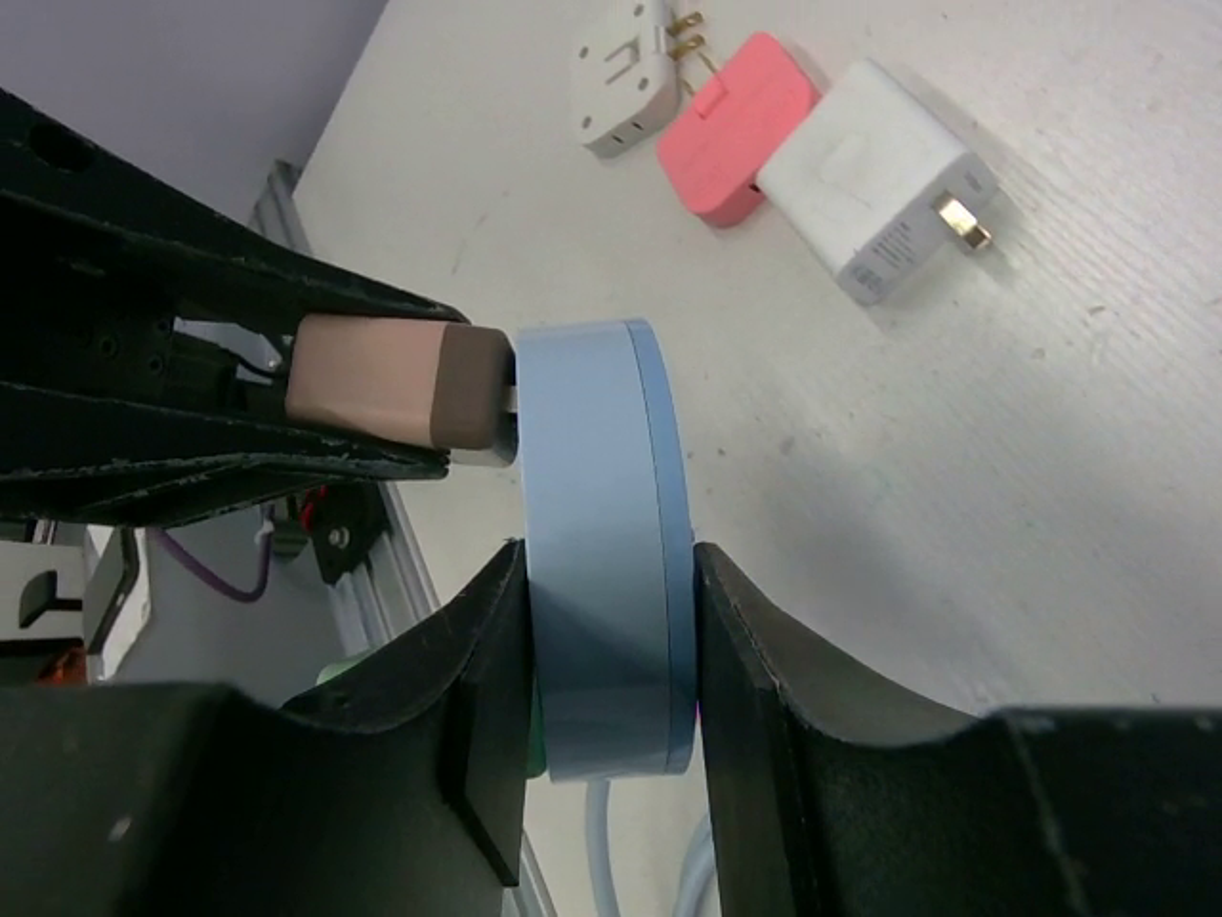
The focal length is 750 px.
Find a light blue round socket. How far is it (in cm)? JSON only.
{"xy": [613, 619], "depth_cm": 12.4}
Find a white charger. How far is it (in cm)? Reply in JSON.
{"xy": [871, 180], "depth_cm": 23.3}
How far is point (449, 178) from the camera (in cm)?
46.4
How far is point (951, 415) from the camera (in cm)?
23.8
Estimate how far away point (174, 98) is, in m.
0.581
